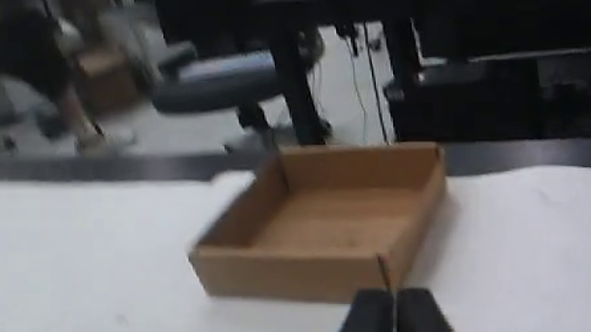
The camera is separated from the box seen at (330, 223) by 43.9 cm.
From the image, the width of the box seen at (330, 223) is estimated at 13.8 cm.
